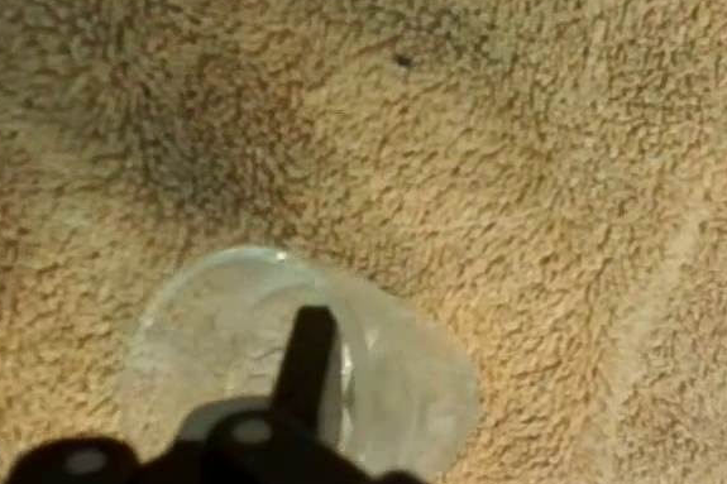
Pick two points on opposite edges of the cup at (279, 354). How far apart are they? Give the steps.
True size ≈ 8.0 cm
Opposite edges: (133, 336), (475, 379)
Size in the image = √((475 - 133)² + (379 - 336)²) = 345 px
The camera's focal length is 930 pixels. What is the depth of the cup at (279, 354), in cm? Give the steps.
Depth = focal length · true size / size in the image = 930 · 8.0 / 345 = 21.6 cm
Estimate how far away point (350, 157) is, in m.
0.198
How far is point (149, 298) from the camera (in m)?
0.184
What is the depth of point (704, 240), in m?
0.239
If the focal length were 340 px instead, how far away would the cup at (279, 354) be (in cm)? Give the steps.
Depth = focal length · true size / size in the image = 340 · 8.0 / 345 = 7.9 cm
